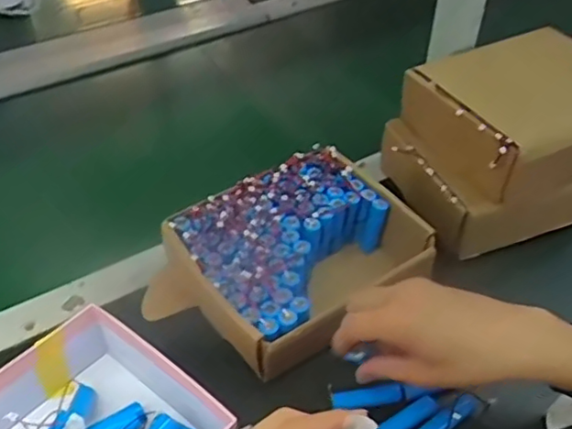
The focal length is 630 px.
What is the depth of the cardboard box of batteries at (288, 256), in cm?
50.0
